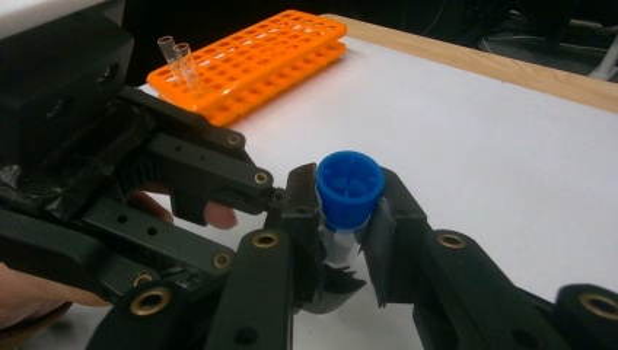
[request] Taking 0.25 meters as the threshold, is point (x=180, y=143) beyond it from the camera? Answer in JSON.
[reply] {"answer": false}
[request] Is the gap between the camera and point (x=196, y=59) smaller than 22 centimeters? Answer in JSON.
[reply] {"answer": false}
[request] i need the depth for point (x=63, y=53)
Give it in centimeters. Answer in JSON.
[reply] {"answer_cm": 9.5}
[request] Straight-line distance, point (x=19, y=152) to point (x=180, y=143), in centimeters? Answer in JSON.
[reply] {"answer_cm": 5.0}
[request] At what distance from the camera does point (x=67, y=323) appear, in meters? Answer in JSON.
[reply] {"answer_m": 0.228}
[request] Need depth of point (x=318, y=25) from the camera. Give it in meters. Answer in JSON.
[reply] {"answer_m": 0.429}
